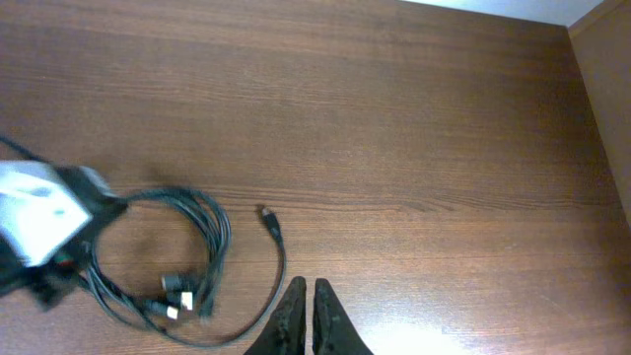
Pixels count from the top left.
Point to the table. (414, 117)
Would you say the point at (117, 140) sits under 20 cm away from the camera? Nope.
